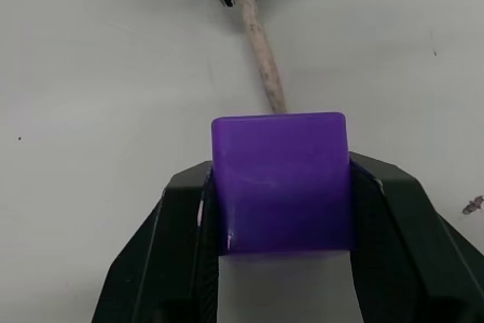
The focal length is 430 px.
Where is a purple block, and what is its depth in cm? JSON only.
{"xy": [282, 170], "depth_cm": 8.3}
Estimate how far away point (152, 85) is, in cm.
12.0
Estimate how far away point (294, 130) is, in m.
0.085
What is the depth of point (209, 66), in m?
0.122
